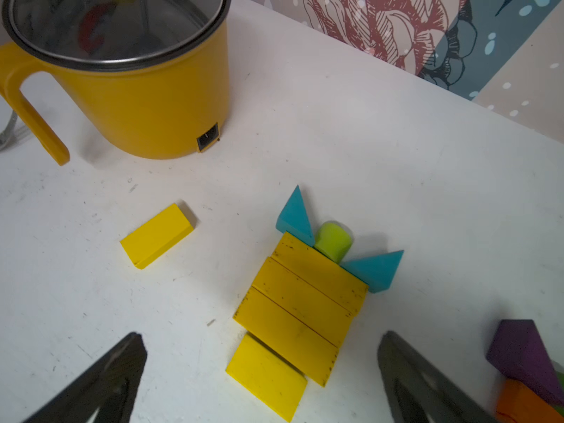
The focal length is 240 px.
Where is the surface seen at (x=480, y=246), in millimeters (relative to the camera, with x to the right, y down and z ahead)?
(214, 35, 279)

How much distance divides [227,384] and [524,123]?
0.519m

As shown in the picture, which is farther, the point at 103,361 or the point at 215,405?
the point at 215,405

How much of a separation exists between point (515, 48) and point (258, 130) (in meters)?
0.350

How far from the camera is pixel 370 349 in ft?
0.730

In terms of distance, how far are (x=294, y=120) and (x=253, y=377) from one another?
0.883 feet

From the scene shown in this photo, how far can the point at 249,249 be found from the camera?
24.0 centimetres

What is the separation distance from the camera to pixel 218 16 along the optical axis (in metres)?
0.180

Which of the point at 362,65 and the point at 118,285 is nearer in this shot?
the point at 118,285

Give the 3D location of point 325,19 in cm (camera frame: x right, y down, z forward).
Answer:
(7.1, -30.0, 40.4)

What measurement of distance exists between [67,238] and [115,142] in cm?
10.1

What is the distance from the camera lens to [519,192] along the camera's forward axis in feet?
1.039

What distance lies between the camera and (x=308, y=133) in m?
0.308

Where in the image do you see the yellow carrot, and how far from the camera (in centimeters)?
(302, 293), 21.8 centimeters

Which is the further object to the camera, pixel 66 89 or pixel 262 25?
pixel 262 25

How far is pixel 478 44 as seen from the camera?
34.8 centimetres

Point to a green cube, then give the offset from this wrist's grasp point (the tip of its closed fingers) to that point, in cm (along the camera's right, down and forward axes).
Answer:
(332,241), offset (5.6, -2.2, 14.3)

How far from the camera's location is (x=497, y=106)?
38.9cm

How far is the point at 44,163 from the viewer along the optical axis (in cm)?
24.1
